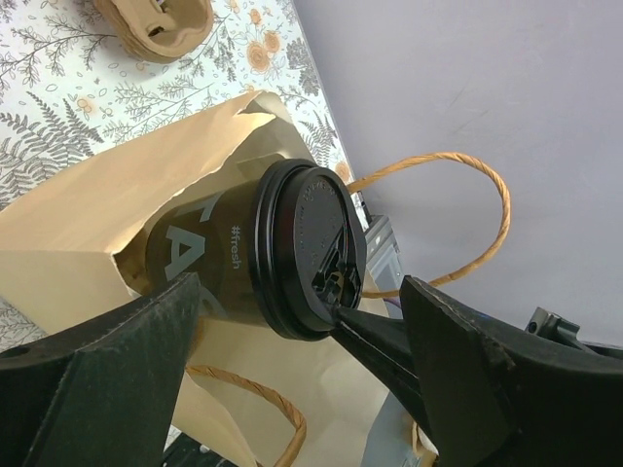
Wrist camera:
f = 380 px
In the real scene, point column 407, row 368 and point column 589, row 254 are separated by 576 mm, point to point.
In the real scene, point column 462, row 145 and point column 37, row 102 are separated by 553 mm, point to point.
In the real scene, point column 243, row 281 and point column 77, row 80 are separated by 323 mm, point to point.
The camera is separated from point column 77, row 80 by 363 mm.
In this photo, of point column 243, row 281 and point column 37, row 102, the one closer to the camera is point column 243, row 281.
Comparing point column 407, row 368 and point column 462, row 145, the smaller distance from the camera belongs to point column 407, row 368.
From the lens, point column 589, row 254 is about 576 mm away.
